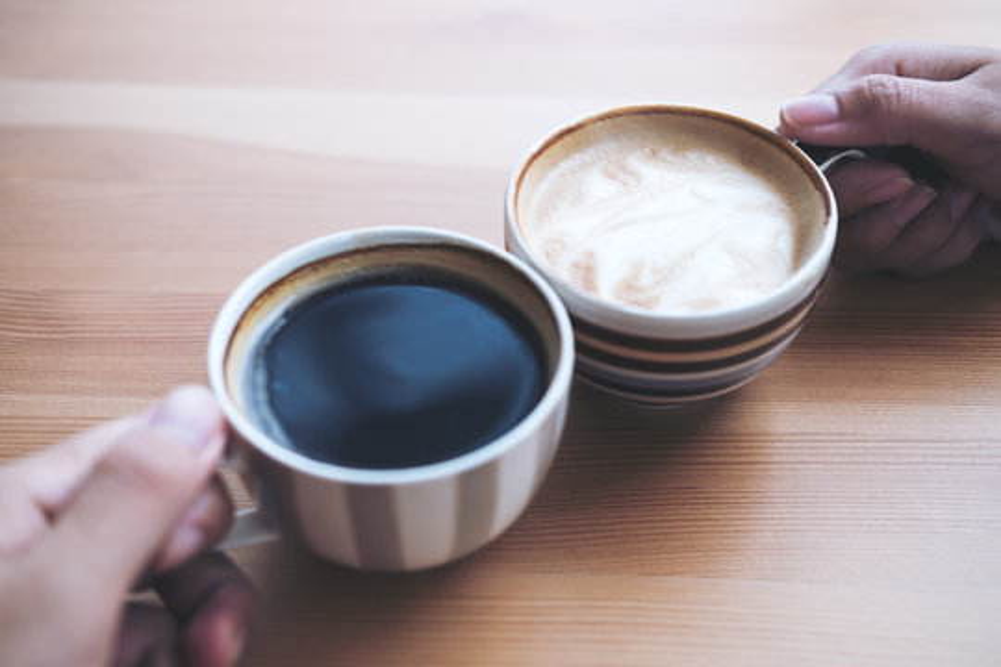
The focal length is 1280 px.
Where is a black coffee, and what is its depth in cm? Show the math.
Location: (395, 373)
Opposite edges: (251, 391), (540, 358)
Size in pixels = sqrt((540 - 251)^2 + (391 - 358)^2) = 291 px
Actual size ≈ 7.8 cm
Depth = focal length * actual size / size in pixels = 1280 * 7.8 / 291 = 34.3 cm
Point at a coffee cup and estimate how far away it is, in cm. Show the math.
Location: (390, 395)
Opposite edges: (230, 451), (571, 332)
Size in pixels = sqrt((571 - 230)^2 + (451 - 332)^2) = 361 px
Actual size ≈ 9.5 cm
Depth = focal length * actual size / size in pixels = 1280 * 9.5 / 361 = 33.7 cm
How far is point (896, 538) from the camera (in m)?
0.36
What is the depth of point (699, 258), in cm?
38.0
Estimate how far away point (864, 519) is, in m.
0.36
